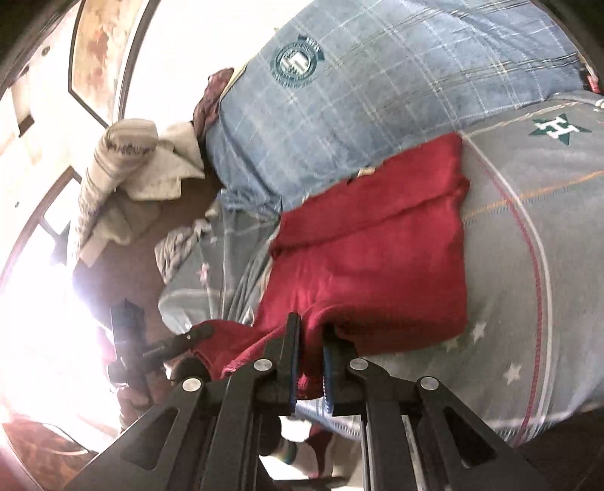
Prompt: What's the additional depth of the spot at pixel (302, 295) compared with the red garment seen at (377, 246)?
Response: 53 millimetres

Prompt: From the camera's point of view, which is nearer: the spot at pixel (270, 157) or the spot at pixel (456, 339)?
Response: The spot at pixel (456, 339)

